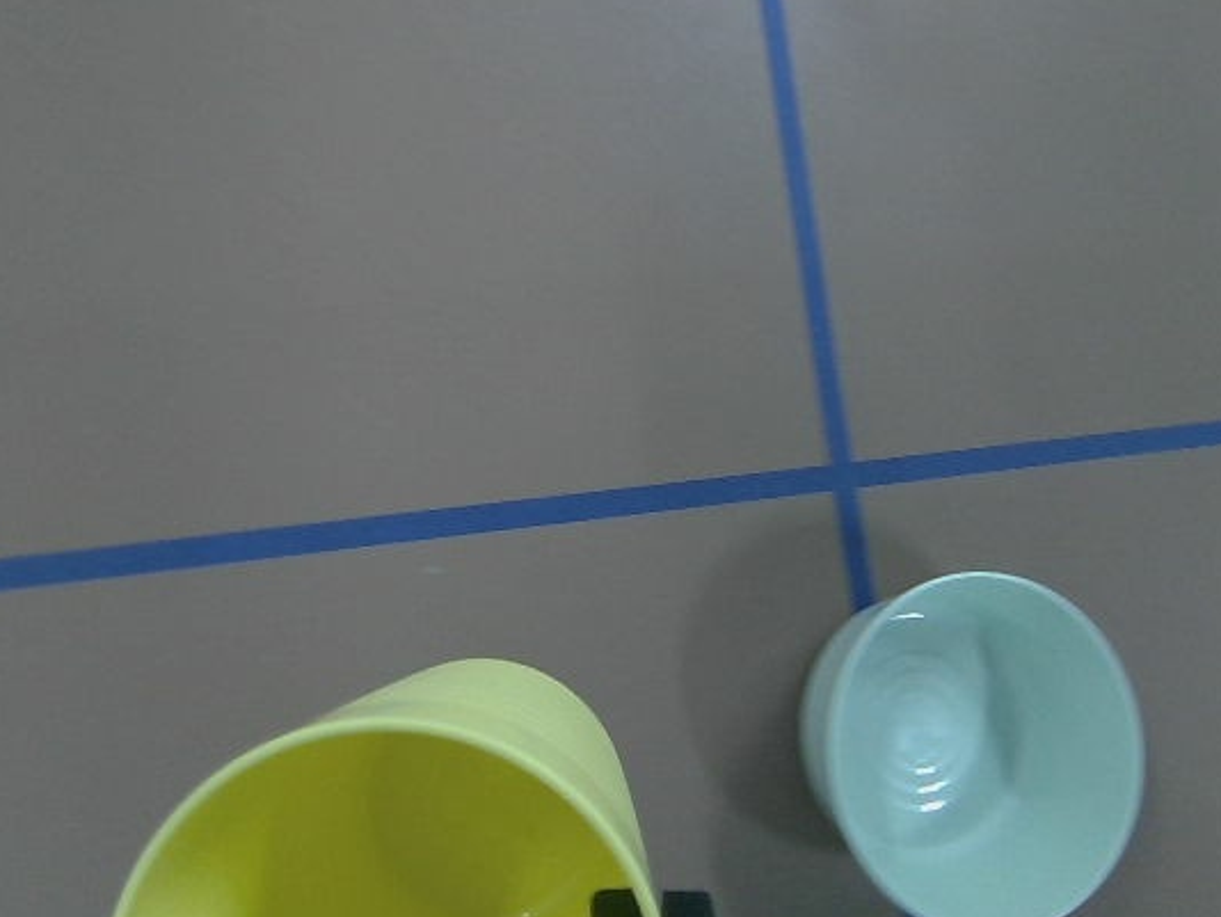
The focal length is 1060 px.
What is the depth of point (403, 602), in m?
0.381
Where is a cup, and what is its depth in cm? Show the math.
Pixel: (970, 719)
Opposite edges: (801, 747), (1144, 747)
Span in the image = 1144 - 801 = 343 px
True span ≈ 12.2 cm
Distance from the camera = focal length × true span / span in the image = 1060 × 12.2 / 343 = 37.7 cm
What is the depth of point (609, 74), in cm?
43.1
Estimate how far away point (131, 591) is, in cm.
36.3
